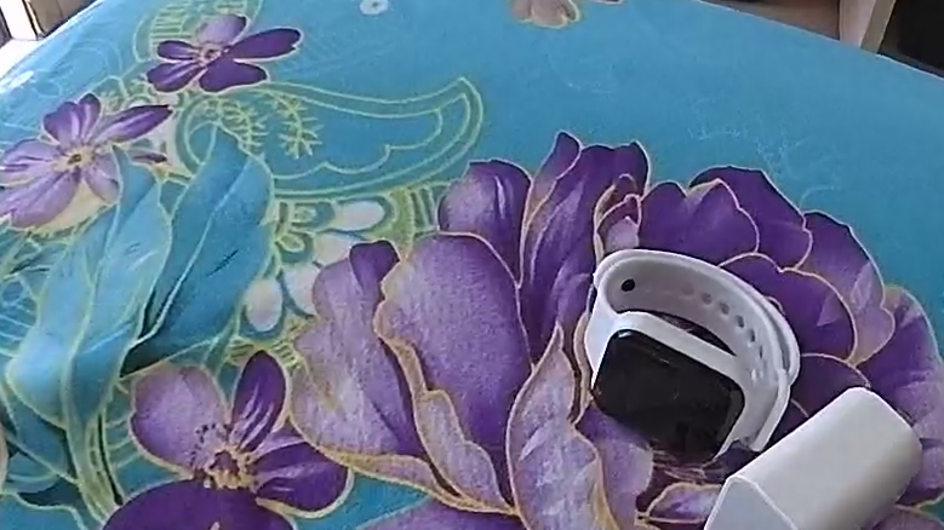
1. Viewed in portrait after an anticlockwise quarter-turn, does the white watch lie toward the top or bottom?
Top.
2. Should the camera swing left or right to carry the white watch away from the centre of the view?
Left.
